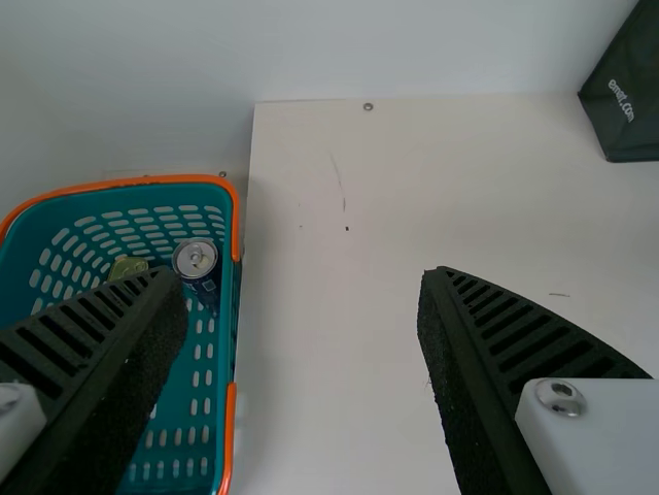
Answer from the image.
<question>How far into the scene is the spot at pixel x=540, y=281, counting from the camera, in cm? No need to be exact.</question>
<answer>46 cm</answer>
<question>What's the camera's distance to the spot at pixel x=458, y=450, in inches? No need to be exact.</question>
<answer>3 in</answer>
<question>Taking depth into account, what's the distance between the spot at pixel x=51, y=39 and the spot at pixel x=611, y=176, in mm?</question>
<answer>743 mm</answer>
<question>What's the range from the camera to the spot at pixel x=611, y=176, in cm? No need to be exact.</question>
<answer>53 cm</answer>
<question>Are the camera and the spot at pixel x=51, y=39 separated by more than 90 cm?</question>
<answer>Nope</answer>
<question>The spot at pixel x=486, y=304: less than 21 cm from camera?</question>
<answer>Yep</answer>
